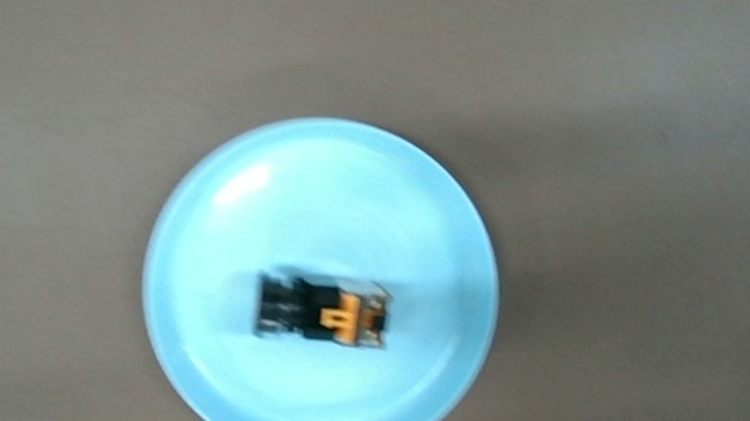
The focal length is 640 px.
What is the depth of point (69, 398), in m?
0.371
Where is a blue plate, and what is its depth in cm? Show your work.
Pixel: (313, 196)
Endpoints: (143, 290), (497, 290)
Apparent size = 497 - 143 = 354 px
Actual size: about 18.7 cm
Depth = focal length * actual size / apparent size = 640 * 18.7 / 354 = 33.8 cm
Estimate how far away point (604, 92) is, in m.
0.332
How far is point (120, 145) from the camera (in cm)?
34.2
